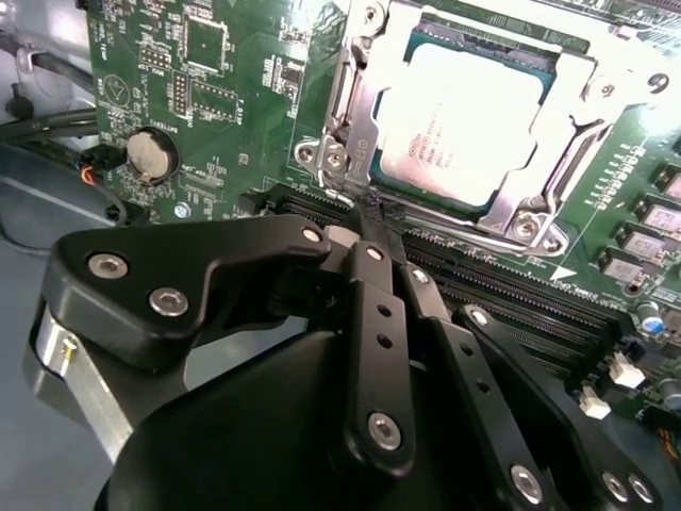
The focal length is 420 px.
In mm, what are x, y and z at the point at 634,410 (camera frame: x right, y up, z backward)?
(122, -65, -172)

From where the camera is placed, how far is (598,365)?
15.0 centimetres

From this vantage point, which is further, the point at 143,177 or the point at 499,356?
the point at 143,177

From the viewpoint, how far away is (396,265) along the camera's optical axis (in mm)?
127

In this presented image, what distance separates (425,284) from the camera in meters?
0.122

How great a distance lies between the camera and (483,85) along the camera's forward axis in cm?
12.1

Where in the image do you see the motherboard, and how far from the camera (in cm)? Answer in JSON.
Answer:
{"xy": [203, 96], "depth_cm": 16.0}

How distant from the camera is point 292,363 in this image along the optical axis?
77 millimetres

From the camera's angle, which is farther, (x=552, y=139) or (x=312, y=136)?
(x=312, y=136)

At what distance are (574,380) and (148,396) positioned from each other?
15.8 centimetres

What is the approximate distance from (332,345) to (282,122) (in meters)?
0.098

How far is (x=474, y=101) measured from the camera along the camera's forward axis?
12.4 cm

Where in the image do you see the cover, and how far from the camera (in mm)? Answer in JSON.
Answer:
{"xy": [367, 80], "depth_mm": 132}

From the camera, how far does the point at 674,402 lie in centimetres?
15.5

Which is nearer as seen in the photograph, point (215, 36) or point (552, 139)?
point (552, 139)

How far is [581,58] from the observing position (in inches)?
4.42

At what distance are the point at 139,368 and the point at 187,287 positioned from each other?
0.051 ft

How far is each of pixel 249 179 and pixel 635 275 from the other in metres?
0.144

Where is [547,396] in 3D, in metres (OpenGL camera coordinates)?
(0.047, -0.032, -0.095)
